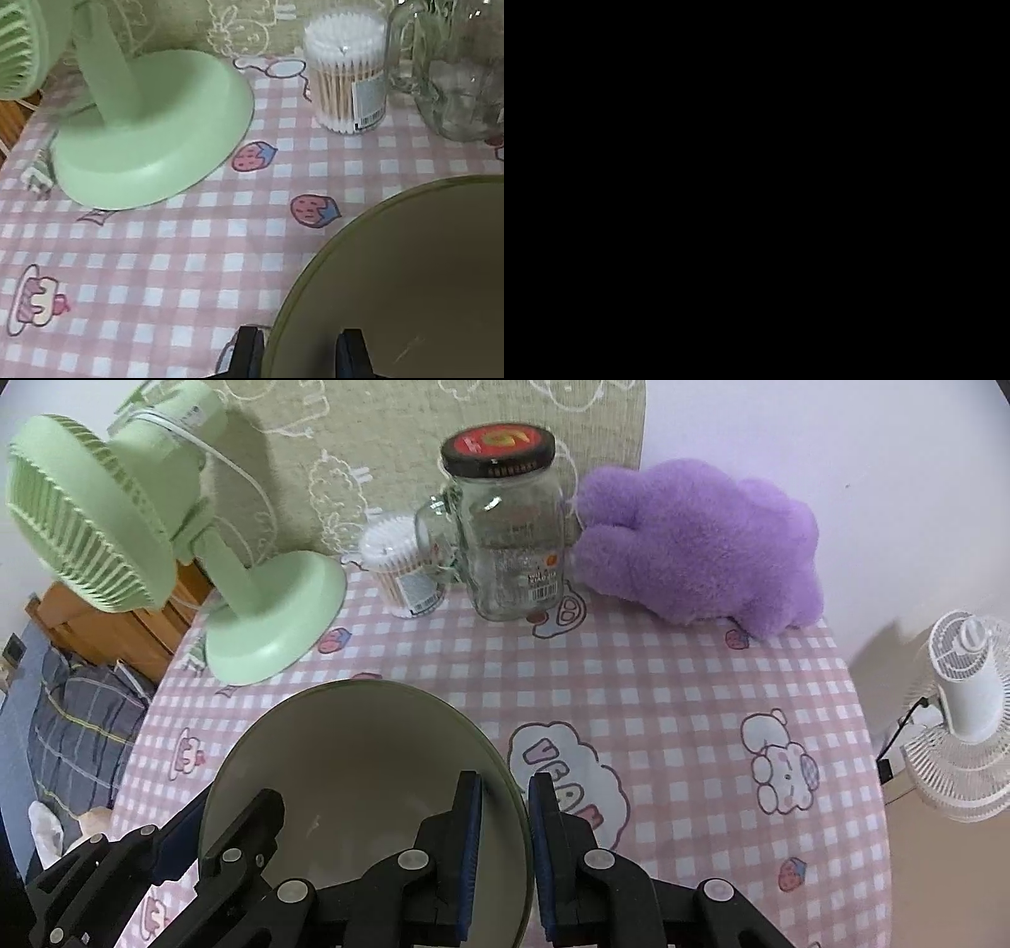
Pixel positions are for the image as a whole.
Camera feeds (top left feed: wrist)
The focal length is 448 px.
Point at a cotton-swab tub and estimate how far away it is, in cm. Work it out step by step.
Location: (345, 70)
Opposite edges: (305, 73), (384, 71)
Apparent size = √((384 − 305)² + (73 − 71)²) = 79 px
Physical size ≈ 5.2 cm
Depth = focal length × physical size / apparent size = 448 × 5.2 / 79 = 29.5 cm
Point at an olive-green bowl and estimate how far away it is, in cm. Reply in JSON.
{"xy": [482, 298], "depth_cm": 14.6}
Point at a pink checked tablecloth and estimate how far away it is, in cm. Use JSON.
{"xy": [119, 298], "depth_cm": 26.1}
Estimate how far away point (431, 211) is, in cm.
13.0
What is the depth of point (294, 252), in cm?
26.7
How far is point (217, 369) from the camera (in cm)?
23.1
